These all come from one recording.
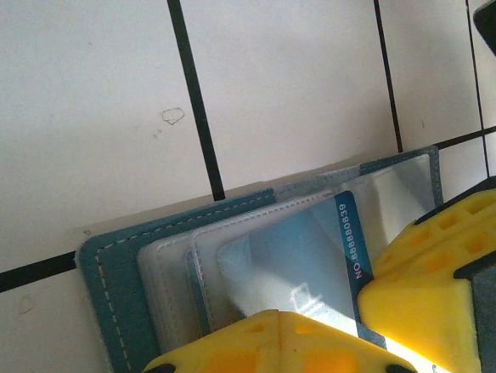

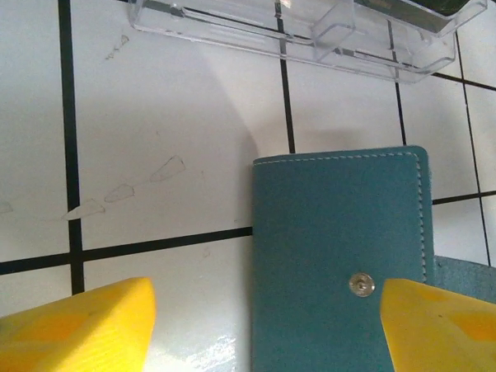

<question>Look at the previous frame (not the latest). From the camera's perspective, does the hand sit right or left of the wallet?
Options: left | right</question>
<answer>right</answer>
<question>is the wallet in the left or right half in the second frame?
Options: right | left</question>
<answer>right</answer>
